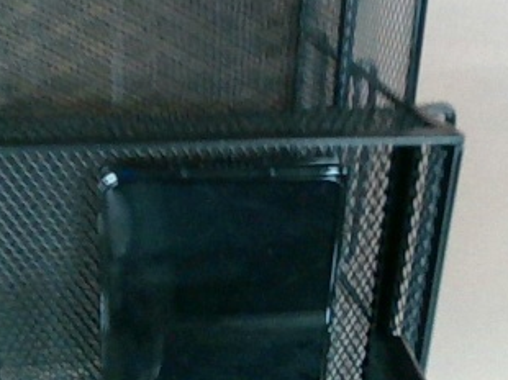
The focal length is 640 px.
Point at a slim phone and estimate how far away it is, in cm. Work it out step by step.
Pixel: (222, 253)
Edges: (102, 334), (326, 334)
Span in pixels = 326 - 102 = 224 px
Actual span ≈ 7.1 cm
Distance = focal length * actual span / span in pixels = 640 * 7.1 / 224 = 20.3 cm
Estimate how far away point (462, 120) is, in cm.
34.1
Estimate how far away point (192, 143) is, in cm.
15.6
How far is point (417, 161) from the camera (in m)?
0.184
